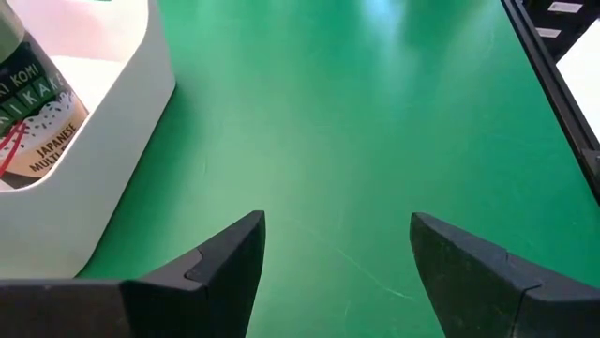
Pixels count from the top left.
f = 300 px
Input: What's the distance from my viewpoint to pixel column 326, row 155 (cm)?
Output: 20.9
Input: What's the distance from my viewpoint to pixel column 258, row 202 (cm)?
Output: 18.7
Input: What's the distance from my viewpoint to pixel column 487, row 185 (cm)?
Output: 20.3
